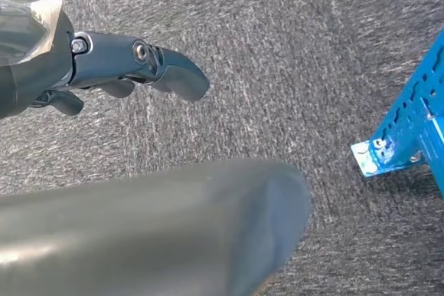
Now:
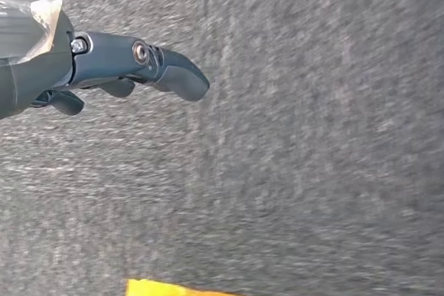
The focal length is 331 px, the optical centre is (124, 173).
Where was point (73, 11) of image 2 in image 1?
hidden
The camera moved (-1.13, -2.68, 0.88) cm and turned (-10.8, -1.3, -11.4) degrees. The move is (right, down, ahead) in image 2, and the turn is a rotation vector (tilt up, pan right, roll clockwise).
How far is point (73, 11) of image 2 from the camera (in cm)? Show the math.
Match in image 1: hidden, so can't triangulate
Estimated depth ≈ 67.2 cm
